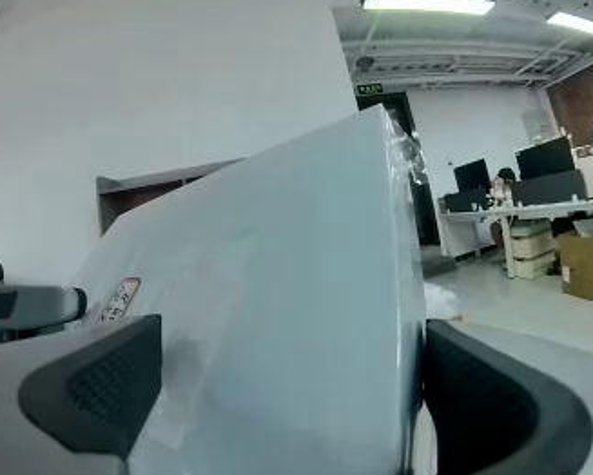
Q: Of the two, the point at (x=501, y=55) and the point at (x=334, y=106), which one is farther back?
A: the point at (x=501, y=55)
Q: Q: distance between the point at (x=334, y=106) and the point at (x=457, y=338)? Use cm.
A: 101.4 centimetres
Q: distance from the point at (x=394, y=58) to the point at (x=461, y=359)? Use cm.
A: 382.3 centimetres
